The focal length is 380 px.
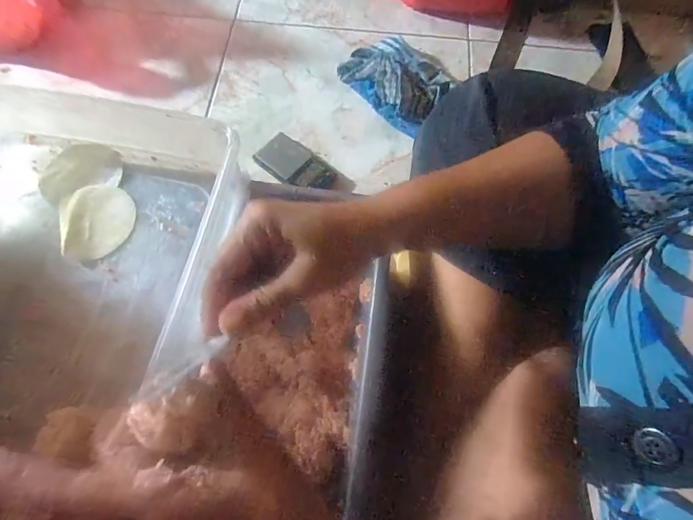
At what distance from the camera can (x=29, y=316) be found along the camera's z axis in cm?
32.6

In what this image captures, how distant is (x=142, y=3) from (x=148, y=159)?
1.438ft

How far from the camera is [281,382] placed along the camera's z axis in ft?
1.168

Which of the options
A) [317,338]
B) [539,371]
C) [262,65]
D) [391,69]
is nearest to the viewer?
[539,371]

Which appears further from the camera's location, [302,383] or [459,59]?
[459,59]

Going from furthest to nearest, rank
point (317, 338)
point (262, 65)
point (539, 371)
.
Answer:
point (262, 65) > point (317, 338) > point (539, 371)

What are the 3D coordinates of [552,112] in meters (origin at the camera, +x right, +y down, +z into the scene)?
(0.180, -0.129, 0.334)

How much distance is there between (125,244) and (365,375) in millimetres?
247

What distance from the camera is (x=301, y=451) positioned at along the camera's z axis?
321 mm

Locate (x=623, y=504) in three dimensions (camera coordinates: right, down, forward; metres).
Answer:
(0.140, 0.124, 0.193)

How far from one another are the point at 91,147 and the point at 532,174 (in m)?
0.413

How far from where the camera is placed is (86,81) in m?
0.593

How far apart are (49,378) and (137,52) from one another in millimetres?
530

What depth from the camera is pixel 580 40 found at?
2.097 ft

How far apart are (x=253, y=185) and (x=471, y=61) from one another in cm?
46.5

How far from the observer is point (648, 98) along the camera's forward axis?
25.1cm

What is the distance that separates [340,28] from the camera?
0.646 meters

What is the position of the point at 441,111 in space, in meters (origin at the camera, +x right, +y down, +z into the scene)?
(0.101, -0.157, 0.405)

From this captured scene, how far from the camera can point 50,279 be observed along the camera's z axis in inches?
13.27

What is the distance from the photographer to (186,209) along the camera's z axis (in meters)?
0.364

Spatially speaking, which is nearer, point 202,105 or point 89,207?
point 89,207

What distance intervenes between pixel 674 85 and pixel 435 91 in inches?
13.80

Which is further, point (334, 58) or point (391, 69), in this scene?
point (334, 58)
